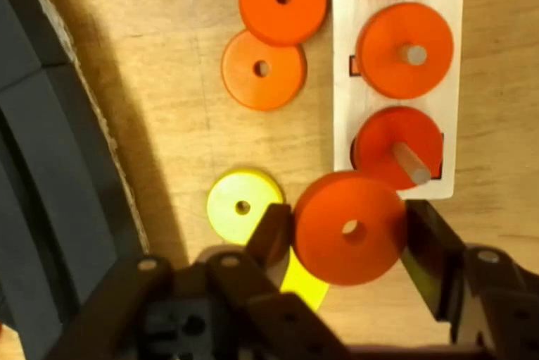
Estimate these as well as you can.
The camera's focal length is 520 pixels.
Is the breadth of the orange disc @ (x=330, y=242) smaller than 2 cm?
no
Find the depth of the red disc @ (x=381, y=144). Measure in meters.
In this image, the depth of the red disc @ (x=381, y=144) is roughly 0.220 m.
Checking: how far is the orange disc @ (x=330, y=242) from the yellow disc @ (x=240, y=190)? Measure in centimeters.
A straight line from the orange disc @ (x=330, y=242) to the yellow disc @ (x=240, y=190) would be 9.2 cm long.
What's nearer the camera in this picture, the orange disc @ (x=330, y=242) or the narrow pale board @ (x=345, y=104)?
Between the narrow pale board @ (x=345, y=104) and the orange disc @ (x=330, y=242), the nearer to the camera turns out to be the orange disc.
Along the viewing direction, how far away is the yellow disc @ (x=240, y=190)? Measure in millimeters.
From the viewpoint of this photo, the yellow disc @ (x=240, y=190) is 243 mm away.
